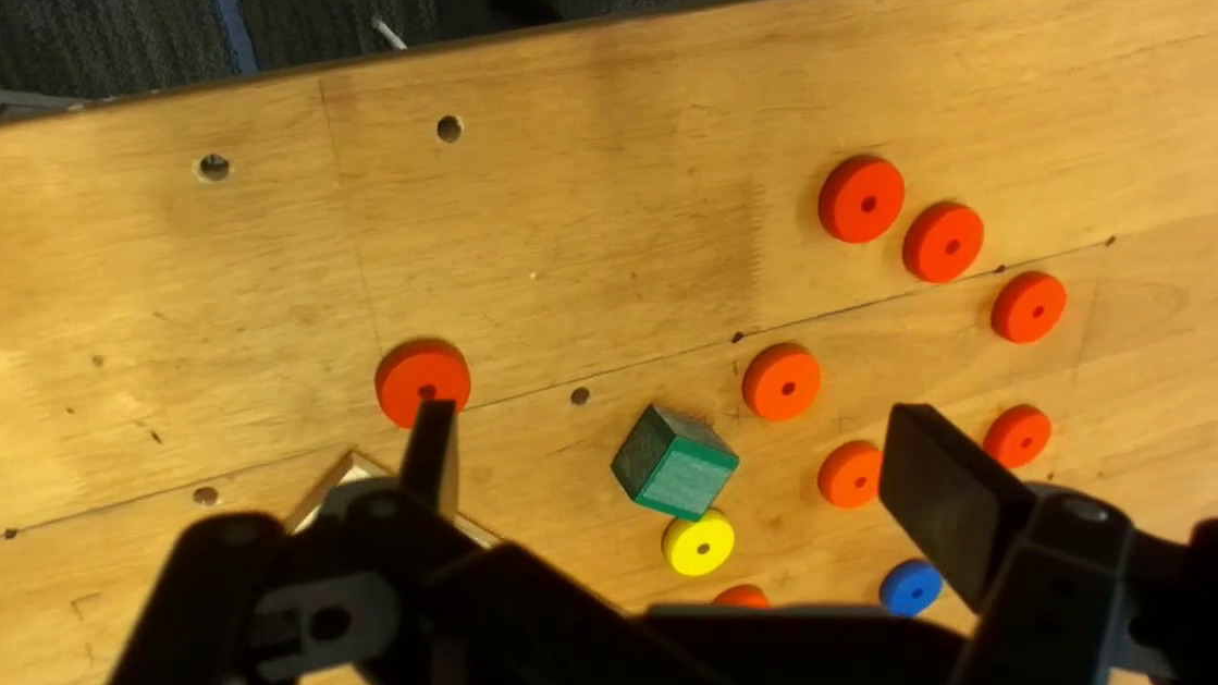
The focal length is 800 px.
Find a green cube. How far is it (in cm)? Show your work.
Position in the image: (674, 463)
Edge pixels: (628, 437), (717, 494)
Size in pixels = √((717 − 628)² + (494 − 437)²) = 106 px
Physical size ≈ 4.7 cm
Depth = focal length × physical size / size in pixels = 800 × 4.7 / 106 = 35.5 cm
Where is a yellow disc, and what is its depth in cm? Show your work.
Position in the image: (698, 541)
Edge pixels: (664, 554), (734, 534)
Size in pixels = √((734 − 664)² + (554 − 534)²) = 73 px
Physical size ≈ 3.8 cm
Depth = focal length × physical size / size in pixels = 800 × 3.8 / 73 = 41.6 cm
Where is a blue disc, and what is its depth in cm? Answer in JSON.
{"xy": [910, 588], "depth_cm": 47.3}
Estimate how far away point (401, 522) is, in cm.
11.1
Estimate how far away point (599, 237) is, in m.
0.32
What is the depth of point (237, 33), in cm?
103.4
